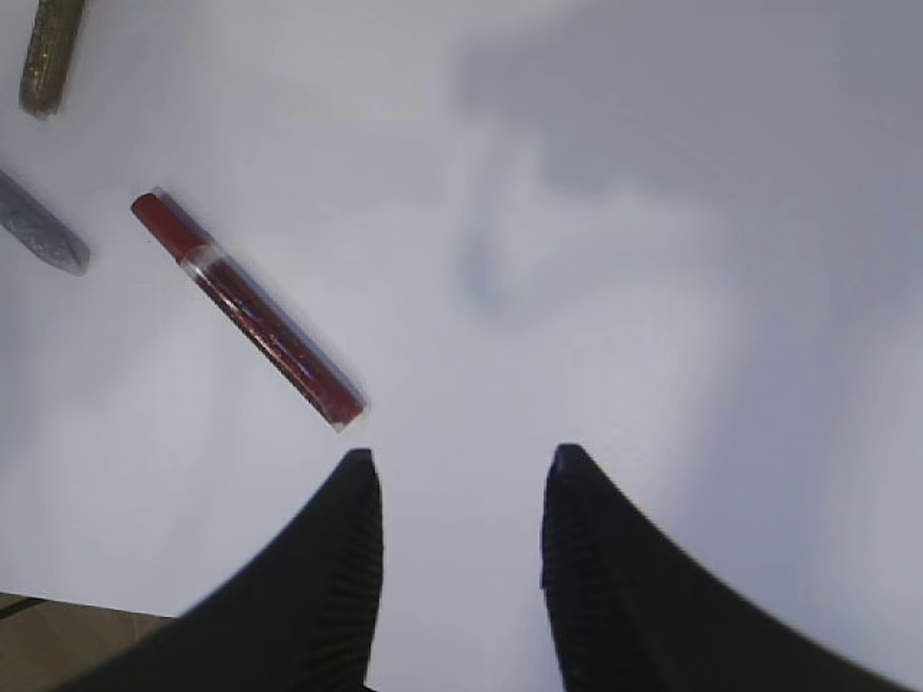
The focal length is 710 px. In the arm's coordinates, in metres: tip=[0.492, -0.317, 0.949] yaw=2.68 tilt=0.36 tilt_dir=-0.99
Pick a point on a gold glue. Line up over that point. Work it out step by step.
Gold glue: pixel (51, 49)
Spot straight below the gripper: (578, 289)
Error right in the image ≈ -0.227 m
Error up in the image ≈ 0.089 m
Image right, in the arm's axes = (cos(yaw), sin(yaw)) = (cos(2.68), sin(2.68)) = (-0.895, 0.445)
Image up, in the arm's axes = (-sin(yaw), cos(yaw)) = (-0.445, -0.895)
Move = error right × image right + error up × image up = -0.227 × (-0.895, 0.445) + 0.089 × (-0.445, -0.895) = (0.164, -0.181) m
Target = tip + move = (0.492, -0.317) + (0.164, -0.181) = (0.656, -0.498) m
Length of the move = √(0.164² + (-0.181)²) = 0.244 m
Lined up to begin with (within 0.02 m)? 0.244 ≥ 0.02, so no
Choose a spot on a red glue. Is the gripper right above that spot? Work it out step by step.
Red glue: pixel (248, 309)
Spot straight below the gripper: (578, 289)
Error right in the image ≈ -0.136 m
Error up in the image ≈ -0.015 m
Image right, in the arm's axes = (cos(yaw), sin(yaw)) = (cos(2.68), sin(2.68)) = (-0.895, 0.445)
Image up, in the arm's axes = (-sin(yaw), cos(yaw)) = (-0.445, -0.895)
Move = error right × image right + error up × image up = -0.136 × (-0.895, 0.445) + (-0.015) × (-0.445, -0.895) = (0.128, -0.047) m
Target = tip + move = (0.492, -0.317) + (0.128, -0.047) = (0.620, -0.364) m
Length of the move = √(0.128² + (-0.047)²) = 0.136 m
Lined up (within 0.02 m)? 0.136 ≥ 0.02, so no
